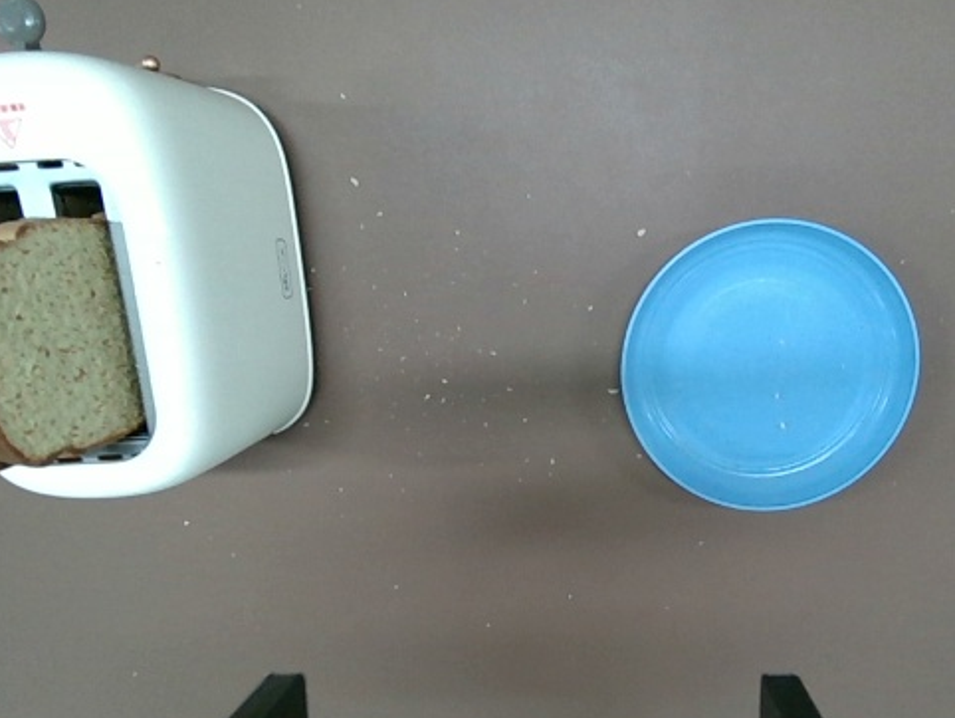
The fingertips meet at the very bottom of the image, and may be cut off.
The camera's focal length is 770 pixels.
Is the target, the bread slice at (38, 352), left or right of where the fingers are?
a: left b: right
a: left
How big is the gap between the gripper tips and the blue plate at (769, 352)?
a: 754 millimeters b: 400 millimeters
b: 400 millimeters
In 3D, how far are the fingertips from the toaster at (52, 133)?
a: 188 millimeters b: 360 millimeters c: 99 millimeters d: 52 millimeters
b: 360 millimeters
State the up/down offset of the bread slice at (38, 352) from the gripper's pointing line in the gripper's frame.
a: down by 68 millimeters b: up by 68 millimeters
b: up by 68 millimeters
Teleop check — nudging the hand 96 millimeters forward, would it still be short of the bread slice at (38, 352)?
a: Yes b: No
a: Yes
